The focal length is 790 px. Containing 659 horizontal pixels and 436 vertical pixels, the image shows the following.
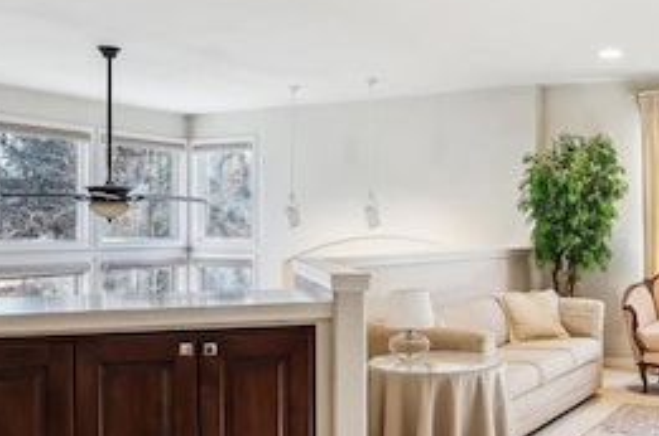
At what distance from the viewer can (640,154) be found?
6577 mm

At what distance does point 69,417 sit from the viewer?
3028 millimetres

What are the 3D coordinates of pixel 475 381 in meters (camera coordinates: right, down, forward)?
(0.68, 0.75, 3.54)

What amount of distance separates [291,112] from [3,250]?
10.2 feet

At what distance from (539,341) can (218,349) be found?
122 inches

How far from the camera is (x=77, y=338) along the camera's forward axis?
9.94 ft

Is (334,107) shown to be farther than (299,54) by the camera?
Yes

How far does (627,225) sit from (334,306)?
14.3 feet

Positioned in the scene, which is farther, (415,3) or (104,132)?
(104,132)

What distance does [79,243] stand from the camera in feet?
27.7

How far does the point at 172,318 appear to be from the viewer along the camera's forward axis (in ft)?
10.1

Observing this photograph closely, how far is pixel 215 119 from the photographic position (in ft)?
31.7

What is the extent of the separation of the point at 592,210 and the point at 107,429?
450 centimetres

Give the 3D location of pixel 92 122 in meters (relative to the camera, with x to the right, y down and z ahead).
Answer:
(-2.32, -0.97, 8.53)

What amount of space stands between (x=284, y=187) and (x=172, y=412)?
6.04 metres

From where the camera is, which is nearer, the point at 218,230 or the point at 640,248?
the point at 640,248

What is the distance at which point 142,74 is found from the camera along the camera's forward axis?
24.0ft

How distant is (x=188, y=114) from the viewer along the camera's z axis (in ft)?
32.0

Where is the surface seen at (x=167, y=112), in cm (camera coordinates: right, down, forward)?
(-178, -122, 956)

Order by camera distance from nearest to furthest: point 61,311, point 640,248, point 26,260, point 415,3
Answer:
point 61,311
point 415,3
point 640,248
point 26,260

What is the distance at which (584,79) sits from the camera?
680 centimetres

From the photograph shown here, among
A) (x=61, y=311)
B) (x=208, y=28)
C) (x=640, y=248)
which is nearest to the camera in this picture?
(x=61, y=311)

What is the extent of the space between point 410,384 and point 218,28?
3058 mm
